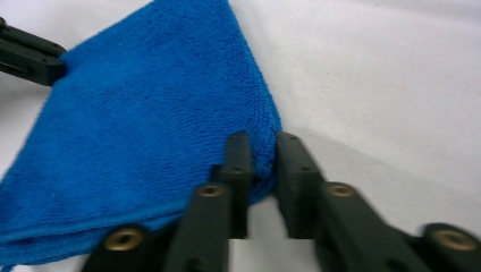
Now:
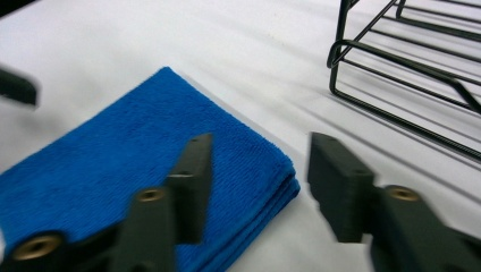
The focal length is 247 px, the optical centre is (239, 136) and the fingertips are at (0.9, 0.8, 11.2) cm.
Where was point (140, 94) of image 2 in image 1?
[169, 2]
